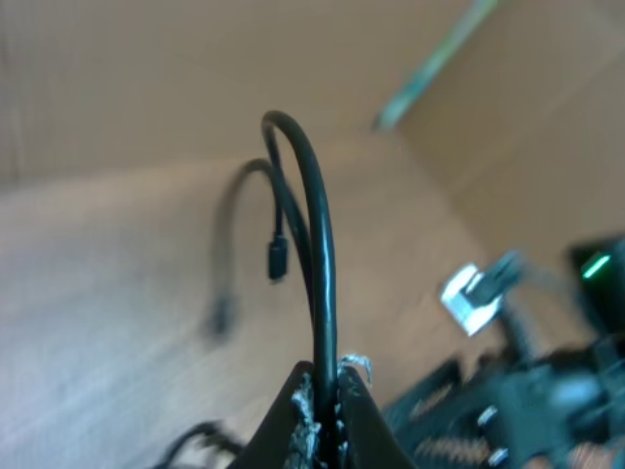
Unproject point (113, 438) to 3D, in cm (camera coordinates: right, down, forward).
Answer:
(-20.4, 21.0, 44.2)

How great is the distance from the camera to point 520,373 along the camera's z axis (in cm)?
24.0

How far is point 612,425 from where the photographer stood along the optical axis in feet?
0.814

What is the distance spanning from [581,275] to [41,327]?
1.692ft

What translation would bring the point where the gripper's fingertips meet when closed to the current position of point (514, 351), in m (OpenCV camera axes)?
(0.128, 0.042, 0.173)

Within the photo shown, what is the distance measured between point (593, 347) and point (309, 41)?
20.73 inches

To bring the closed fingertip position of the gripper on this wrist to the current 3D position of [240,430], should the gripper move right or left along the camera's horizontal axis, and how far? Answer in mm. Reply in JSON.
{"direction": "left", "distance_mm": 88}

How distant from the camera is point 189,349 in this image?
523mm

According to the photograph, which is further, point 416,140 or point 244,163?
point 416,140

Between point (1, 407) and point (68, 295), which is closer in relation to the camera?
point (1, 407)

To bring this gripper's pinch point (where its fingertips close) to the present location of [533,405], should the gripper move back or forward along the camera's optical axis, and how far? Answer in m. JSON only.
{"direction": "forward", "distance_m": 0.138}

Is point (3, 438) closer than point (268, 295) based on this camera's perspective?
Yes

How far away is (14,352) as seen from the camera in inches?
17.48

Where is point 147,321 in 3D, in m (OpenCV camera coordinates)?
(-0.199, 0.105, 0.519)

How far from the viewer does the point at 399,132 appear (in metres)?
1.003

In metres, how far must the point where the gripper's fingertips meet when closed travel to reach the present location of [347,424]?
0.030

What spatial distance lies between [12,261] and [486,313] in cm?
50.0

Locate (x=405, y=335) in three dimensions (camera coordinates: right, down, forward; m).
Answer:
(0.153, 0.165, 0.685)

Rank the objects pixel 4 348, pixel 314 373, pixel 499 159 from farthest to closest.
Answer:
pixel 499 159 > pixel 4 348 > pixel 314 373

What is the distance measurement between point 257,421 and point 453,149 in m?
0.686

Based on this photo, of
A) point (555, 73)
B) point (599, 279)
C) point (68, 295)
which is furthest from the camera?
point (555, 73)

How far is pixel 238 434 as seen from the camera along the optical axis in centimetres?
49.6

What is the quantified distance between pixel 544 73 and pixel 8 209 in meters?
0.850

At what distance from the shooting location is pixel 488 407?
0.759 ft

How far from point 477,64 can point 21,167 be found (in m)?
0.787

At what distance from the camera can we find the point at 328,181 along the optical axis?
0.796 meters

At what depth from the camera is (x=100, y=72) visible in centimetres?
47.1
